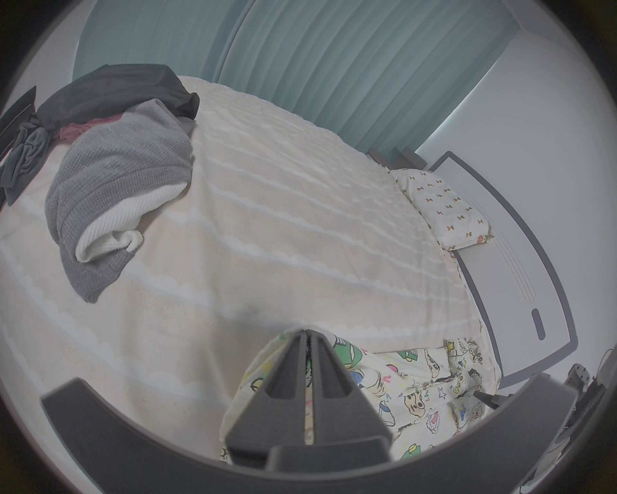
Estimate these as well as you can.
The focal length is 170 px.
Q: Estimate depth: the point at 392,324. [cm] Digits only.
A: 22.6
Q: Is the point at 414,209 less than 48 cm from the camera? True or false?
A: false
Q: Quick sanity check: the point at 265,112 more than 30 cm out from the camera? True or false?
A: true
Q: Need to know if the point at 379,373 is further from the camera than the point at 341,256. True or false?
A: false
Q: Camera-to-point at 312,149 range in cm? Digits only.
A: 51.7
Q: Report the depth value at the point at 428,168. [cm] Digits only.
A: 109.5
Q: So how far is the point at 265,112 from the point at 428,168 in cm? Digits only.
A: 127.9
